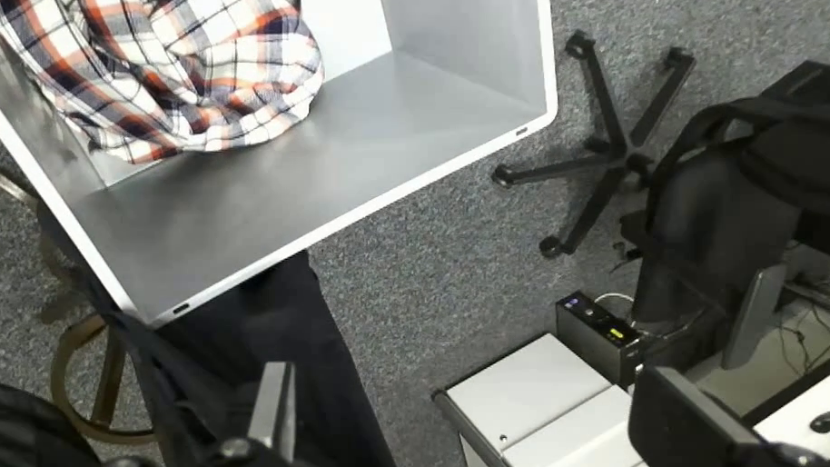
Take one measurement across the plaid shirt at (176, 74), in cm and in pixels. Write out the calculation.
Real size ≈ 41.6 cm
Opposite edges: (27, 74), (324, 74)
Size in pixels = 324 − 27 = 297 px
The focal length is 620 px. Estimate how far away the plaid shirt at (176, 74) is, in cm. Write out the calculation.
Distance from the camera = focal length × real size / size in pixels = 620 × 41.6 / 297 = 86.8 cm
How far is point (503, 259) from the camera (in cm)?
197.2
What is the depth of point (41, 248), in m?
1.328
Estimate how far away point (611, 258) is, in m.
2.193
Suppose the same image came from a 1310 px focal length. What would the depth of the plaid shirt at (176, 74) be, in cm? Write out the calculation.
Distance from the camera = focal length × real size / size in pixels = 1310 × 41.6 / 297 = 183.5 cm
